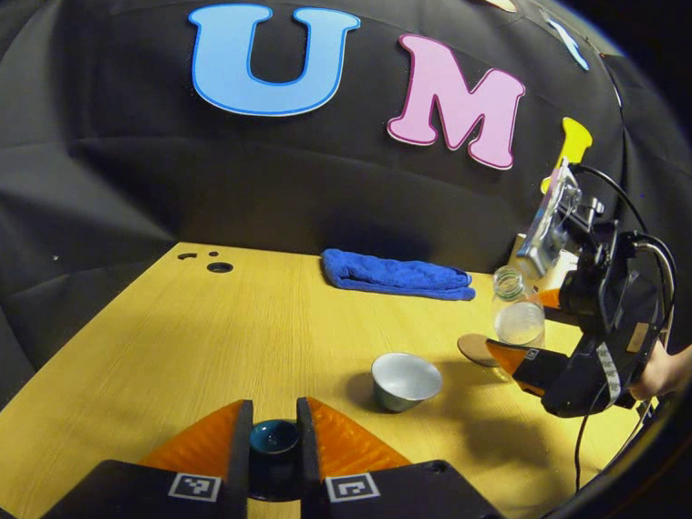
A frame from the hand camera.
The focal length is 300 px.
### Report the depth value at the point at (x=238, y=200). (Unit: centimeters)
61.3 cm.

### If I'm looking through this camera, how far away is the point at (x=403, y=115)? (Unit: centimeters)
55.1 cm.

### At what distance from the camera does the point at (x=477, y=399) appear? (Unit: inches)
12.7 in.

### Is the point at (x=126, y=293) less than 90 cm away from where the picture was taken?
Yes.

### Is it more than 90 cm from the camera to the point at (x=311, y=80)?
No.

